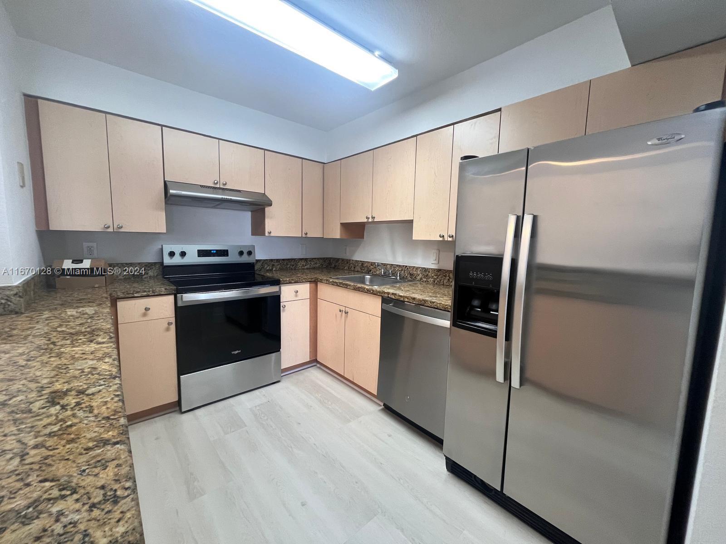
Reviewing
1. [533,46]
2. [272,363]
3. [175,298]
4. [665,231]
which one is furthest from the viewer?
[272,363]

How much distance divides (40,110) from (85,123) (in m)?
0.20

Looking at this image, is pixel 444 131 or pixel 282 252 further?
pixel 282 252

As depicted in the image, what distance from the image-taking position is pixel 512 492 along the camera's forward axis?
136 cm

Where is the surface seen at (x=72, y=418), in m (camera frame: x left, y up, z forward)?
(0.59, -0.30, 0.59)

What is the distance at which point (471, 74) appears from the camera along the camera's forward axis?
198 cm

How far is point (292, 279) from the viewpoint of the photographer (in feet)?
8.53

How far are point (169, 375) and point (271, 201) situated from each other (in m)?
1.58

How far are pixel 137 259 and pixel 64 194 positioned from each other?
2.10 feet

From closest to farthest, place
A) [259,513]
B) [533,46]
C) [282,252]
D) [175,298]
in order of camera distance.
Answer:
[259,513]
[533,46]
[175,298]
[282,252]

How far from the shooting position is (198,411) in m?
2.14

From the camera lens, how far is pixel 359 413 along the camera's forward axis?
2172 millimetres

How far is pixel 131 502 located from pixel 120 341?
1916mm

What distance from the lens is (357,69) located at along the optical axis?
6.10 feet

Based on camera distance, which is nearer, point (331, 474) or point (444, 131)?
point (331, 474)

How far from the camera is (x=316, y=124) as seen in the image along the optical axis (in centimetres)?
310

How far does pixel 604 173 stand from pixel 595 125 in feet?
1.83

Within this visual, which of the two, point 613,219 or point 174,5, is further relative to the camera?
point 174,5

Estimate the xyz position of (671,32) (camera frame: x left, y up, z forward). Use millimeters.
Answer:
(-1177, 913, 1119)

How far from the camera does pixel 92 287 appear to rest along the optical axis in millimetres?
1940

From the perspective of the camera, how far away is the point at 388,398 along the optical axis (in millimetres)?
2117

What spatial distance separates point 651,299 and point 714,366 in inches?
9.0

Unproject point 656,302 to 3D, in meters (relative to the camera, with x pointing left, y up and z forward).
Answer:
(-0.97, -0.10, 0.97)
